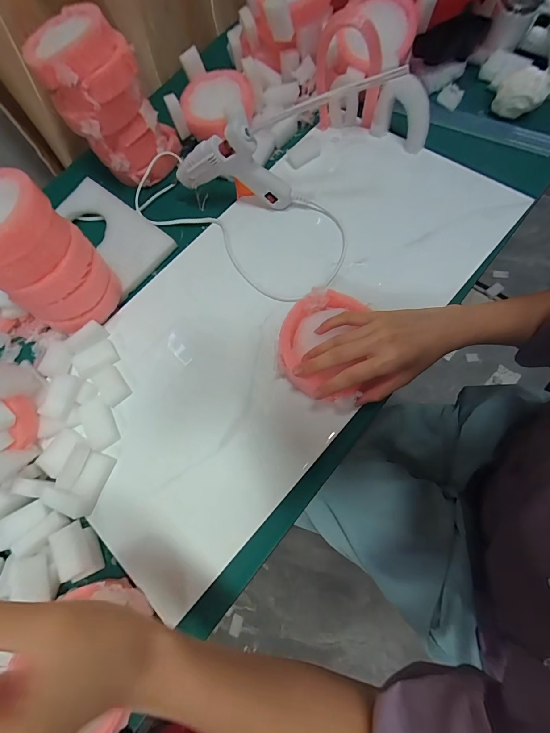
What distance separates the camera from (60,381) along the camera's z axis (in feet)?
1.250

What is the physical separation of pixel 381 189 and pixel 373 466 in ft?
1.151

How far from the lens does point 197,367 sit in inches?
15.34

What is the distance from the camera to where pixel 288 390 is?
36.5 cm

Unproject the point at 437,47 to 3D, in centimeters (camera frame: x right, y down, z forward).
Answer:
(22.0, -43.2, 46.2)

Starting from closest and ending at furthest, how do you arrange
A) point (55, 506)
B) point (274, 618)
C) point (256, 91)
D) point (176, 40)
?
1. point (55, 506)
2. point (256, 91)
3. point (176, 40)
4. point (274, 618)

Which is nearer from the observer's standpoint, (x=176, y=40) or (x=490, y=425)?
(x=490, y=425)

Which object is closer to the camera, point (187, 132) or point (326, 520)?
point (326, 520)

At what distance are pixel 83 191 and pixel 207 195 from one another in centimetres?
17.4

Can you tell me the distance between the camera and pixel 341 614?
3.007 ft

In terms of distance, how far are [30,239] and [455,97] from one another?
0.563 metres

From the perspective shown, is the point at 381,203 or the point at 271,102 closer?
the point at 381,203

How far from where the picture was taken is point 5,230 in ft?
0.951

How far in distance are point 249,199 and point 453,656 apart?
24.00 inches

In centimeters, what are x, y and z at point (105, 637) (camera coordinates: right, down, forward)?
(-7.7, 12.3, 15.5)

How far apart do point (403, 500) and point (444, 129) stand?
0.488m

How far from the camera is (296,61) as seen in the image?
475mm

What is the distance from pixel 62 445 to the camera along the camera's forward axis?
0.368 metres

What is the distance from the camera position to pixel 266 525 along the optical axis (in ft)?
1.069

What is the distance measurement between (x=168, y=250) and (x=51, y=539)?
1.140ft

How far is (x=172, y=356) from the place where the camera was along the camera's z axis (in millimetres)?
392

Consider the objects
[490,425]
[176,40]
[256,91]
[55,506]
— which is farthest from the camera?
[176,40]

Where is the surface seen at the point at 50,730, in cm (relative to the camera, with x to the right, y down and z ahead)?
(-8.2, 13.3, 12.4)
